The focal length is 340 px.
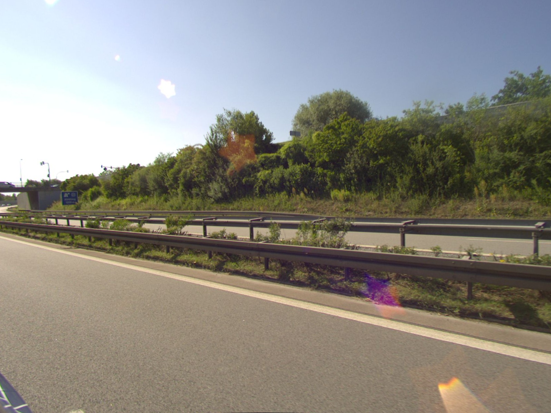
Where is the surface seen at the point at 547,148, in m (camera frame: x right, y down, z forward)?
(14.90, -3.11, 19.29)

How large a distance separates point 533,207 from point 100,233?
20.5 metres

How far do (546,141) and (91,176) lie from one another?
2941 inches

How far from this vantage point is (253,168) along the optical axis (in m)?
33.8

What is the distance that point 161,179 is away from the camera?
144 feet

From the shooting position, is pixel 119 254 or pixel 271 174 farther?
pixel 271 174

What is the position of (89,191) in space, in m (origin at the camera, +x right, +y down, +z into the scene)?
(-33.04, -2.59, 59.83)

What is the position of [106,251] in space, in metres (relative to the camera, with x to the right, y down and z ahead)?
(-6.18, 1.61, 12.36)

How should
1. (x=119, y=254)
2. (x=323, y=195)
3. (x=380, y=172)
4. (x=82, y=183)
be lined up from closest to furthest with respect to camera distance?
(x=119, y=254) < (x=380, y=172) < (x=323, y=195) < (x=82, y=183)

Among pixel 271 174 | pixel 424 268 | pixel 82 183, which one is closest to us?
pixel 424 268

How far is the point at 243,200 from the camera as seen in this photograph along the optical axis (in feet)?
107

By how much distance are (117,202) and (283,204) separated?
3424 centimetres

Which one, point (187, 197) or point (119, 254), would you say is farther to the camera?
point (187, 197)

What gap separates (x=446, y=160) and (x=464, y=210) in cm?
456

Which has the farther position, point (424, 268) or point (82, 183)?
point (82, 183)

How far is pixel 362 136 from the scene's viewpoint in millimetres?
26043

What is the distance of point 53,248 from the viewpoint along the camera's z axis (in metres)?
14.3

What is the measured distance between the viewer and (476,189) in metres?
20.6

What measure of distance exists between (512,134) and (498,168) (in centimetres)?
214

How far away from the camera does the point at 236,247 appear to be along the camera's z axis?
25.3ft

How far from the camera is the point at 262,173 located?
3243 cm

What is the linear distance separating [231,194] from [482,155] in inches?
835

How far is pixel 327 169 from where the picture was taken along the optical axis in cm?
2838
